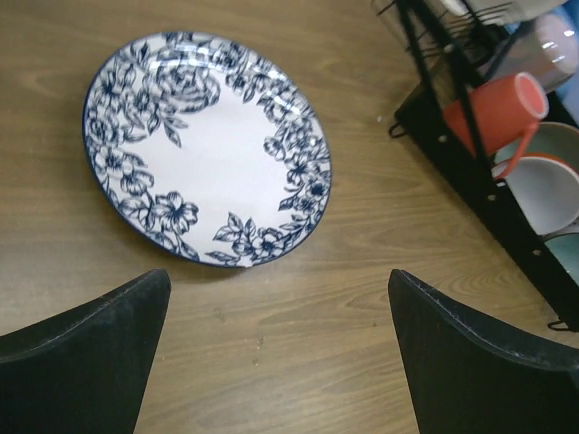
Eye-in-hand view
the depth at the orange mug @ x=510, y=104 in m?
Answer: 0.428 m
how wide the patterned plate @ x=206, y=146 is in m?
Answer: 0.211 m
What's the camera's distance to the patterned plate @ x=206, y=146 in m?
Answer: 0.339 m
